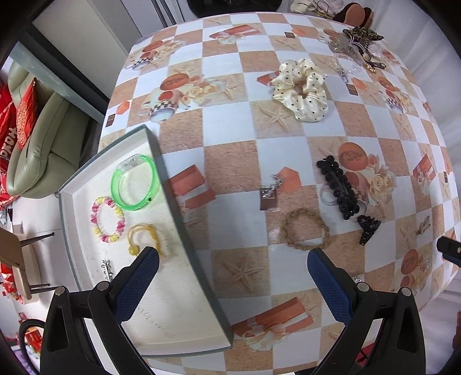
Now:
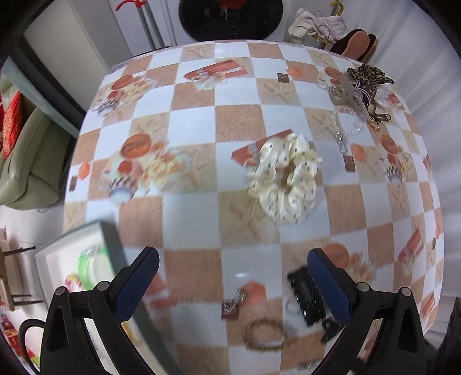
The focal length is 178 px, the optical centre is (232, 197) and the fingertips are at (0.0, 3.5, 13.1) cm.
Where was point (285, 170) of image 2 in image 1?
[300, 83]
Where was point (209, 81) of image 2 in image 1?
[230, 38]
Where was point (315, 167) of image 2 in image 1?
[321, 77]
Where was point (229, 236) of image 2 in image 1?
[262, 130]
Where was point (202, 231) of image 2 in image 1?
[238, 128]
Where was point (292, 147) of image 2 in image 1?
[302, 66]
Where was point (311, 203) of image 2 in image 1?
[324, 107]
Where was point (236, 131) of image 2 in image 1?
[258, 66]
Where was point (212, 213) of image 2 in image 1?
[246, 115]
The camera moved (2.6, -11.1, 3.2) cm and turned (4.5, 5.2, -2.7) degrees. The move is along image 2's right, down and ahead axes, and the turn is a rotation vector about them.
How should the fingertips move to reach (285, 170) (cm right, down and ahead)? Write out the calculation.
Same point in image 1: (300, 83)
Lens distortion: too large to triangulate
Depth ≈ 17.8 cm
Right of the camera ≈ 5.5 cm
Down from the camera ≈ -2.8 cm
From the fingertips = (right, down, depth) - fingertips = (5.5, -2.8, 17.8) - (0.0, 3.5, 13.1) = (5.5, -6.3, 4.7) cm
Would closing now pinch that exact spot? no
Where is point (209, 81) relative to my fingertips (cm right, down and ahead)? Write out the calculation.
Same point in image 1: (230, 38)
Lens distortion: too large to triangulate
Depth ≈ 24.7 cm
Right of the camera ≈ -3.9 cm
Down from the camera ≈ -19.1 cm
From the fingertips = (right, down, depth) - fingertips = (-3.9, -19.1, 24.7) - (0.0, 3.5, 13.1) = (-3.9, -22.6, 11.6) cm
Would closing now pinch that exact spot? no
